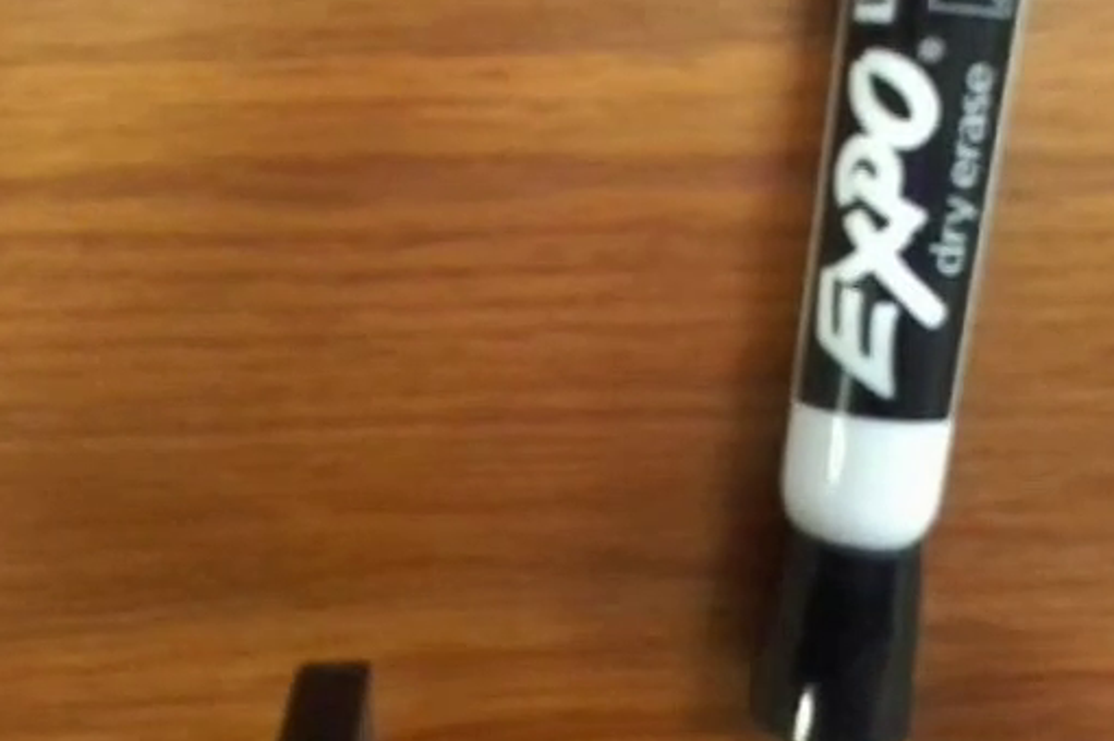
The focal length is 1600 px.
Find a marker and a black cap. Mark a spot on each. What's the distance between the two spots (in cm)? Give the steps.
Marker: at (899, 358), depth ≈ 18.2 cm
Black cap: at (831, 681), depth ≈ 19.6 cm
Difference in the image plane ≈ 3.8 cm
Depth difference = 19.6 − 18.2 = 1.4 cm
Total distance = √(difference in the image plane² + depth difference²) = √(3.8² + 1.4²) = 4.0 cm
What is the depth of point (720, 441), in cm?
19.8
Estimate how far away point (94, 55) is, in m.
0.179
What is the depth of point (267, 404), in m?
0.193
